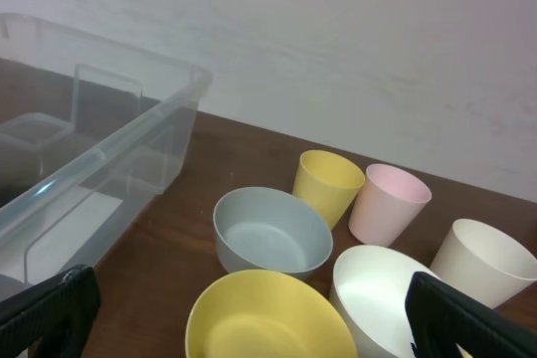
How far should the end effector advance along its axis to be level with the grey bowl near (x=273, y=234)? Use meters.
about 0.236 m
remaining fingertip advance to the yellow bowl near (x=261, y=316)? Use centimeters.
about 12.6 cm
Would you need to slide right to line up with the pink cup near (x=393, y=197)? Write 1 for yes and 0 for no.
1
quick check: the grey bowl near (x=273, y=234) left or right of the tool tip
right
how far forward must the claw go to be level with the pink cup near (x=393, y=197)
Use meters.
about 0.231 m
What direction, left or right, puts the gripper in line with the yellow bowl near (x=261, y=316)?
right
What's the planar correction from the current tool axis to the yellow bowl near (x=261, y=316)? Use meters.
0.010 m to the right; 0.147 m down
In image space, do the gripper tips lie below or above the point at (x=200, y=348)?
above
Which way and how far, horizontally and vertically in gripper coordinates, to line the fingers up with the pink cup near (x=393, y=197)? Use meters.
0.153 m to the right; 0.090 m down
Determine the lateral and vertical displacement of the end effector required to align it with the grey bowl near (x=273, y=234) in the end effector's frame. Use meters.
0.028 m to the right; 0.140 m down
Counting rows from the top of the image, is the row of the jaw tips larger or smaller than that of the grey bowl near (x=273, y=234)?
larger
